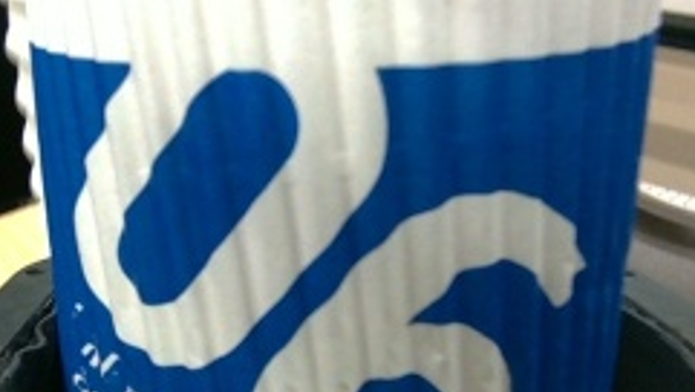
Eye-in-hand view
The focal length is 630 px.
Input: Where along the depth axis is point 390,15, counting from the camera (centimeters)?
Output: around 4.7 centimeters
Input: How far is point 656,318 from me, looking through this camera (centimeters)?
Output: around 7.7 centimeters
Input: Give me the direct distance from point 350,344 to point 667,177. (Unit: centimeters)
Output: around 155.3 centimeters
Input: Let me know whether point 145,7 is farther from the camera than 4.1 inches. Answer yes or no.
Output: no
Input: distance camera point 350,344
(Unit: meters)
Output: around 0.053 meters
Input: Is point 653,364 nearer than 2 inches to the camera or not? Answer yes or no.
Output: no
